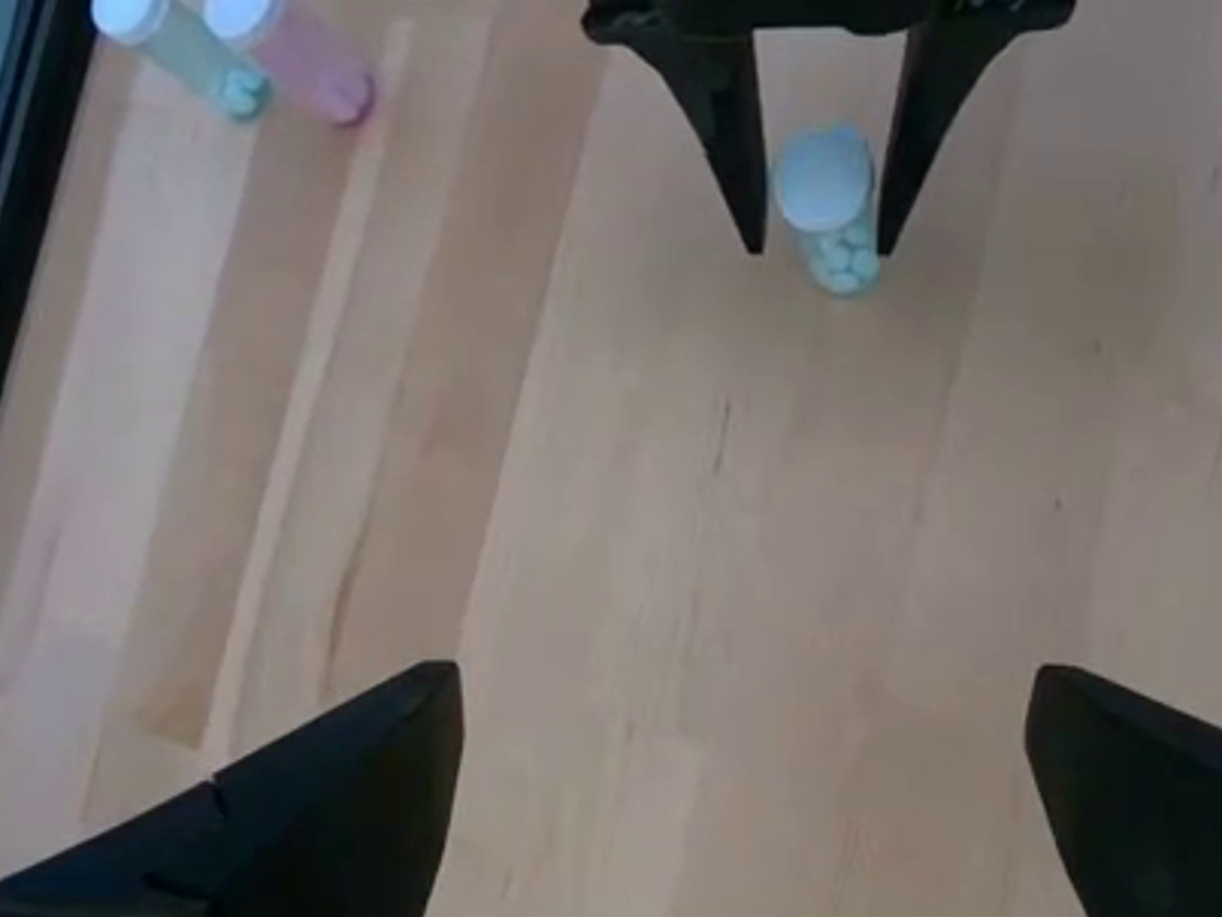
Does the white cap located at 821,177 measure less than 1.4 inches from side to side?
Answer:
yes
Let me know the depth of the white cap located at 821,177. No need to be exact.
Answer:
roughly 10 inches
